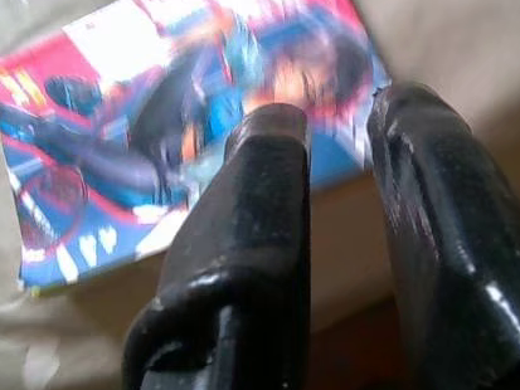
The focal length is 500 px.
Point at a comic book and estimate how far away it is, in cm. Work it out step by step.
Position in the image: (118, 112)
Opposite edges: (8, 179), (365, 34)
Apparent size = √((365 − 8)² + (179 − 34)²) = 385 px
Physical size ≈ 21.2 cm
Depth = focal length × physical size / apparent size = 500 × 21.2 / 385 = 27.5 cm
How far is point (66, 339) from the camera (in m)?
0.283
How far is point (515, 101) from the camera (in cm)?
27.3
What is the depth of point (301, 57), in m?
0.279
